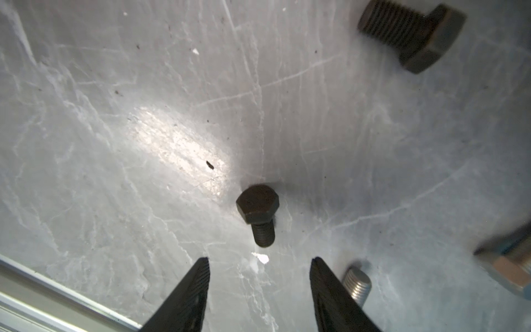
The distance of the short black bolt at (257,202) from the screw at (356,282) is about 0.088 metres.
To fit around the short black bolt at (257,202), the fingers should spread 0.019 metres.
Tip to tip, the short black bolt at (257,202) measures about 0.031 metres.
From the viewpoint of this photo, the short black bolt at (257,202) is 0.102 metres away.
